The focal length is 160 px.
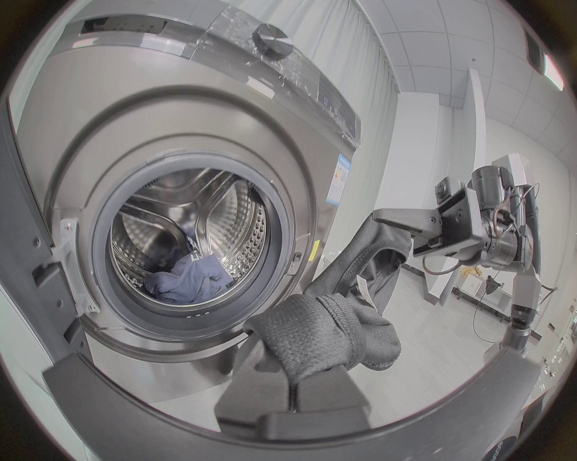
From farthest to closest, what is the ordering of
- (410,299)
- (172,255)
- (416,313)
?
(410,299) → (416,313) → (172,255)

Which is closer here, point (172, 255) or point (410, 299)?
point (172, 255)

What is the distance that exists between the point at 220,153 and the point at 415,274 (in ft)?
9.013

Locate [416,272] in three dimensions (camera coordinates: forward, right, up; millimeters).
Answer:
(1913, 1943, -651)

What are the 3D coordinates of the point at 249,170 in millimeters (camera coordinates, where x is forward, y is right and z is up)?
(201, -53, 82)

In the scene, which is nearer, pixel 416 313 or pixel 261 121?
pixel 261 121

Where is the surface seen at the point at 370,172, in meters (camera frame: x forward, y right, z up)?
(1.726, 1.008, 0.711)

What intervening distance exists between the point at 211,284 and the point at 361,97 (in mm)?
1873

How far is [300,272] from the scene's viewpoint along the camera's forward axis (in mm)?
378

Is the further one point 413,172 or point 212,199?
point 413,172

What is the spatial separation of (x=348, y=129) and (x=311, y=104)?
12.3cm

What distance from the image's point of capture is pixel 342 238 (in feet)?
6.104

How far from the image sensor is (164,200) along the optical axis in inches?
13.97

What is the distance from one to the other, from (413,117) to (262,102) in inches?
111.42

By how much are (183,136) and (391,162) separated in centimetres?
259.3

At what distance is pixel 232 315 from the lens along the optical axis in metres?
0.289

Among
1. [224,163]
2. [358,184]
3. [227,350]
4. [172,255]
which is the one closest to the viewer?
[224,163]

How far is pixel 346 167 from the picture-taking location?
0.350 metres

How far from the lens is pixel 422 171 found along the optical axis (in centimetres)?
166.7

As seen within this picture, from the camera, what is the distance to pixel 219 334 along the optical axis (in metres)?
0.277

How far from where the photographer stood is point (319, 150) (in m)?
0.267

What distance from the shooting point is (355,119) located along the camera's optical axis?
1.013ft

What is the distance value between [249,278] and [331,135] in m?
0.364
